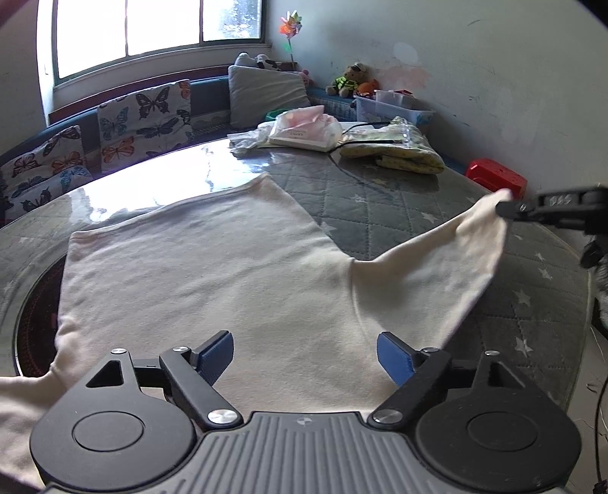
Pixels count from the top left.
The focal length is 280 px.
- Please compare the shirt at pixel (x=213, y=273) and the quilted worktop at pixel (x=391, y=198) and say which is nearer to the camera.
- The shirt
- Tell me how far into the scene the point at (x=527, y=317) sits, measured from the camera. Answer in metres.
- Roughly 0.220 metres
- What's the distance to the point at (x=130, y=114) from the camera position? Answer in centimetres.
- Roughly 126.0 centimetres
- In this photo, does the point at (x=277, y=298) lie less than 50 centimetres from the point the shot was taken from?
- Yes
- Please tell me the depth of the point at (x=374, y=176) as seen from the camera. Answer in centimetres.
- Roughly 42.6 centimetres
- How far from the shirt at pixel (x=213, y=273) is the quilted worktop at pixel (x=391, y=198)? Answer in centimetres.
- Roughly 26.0 centimetres
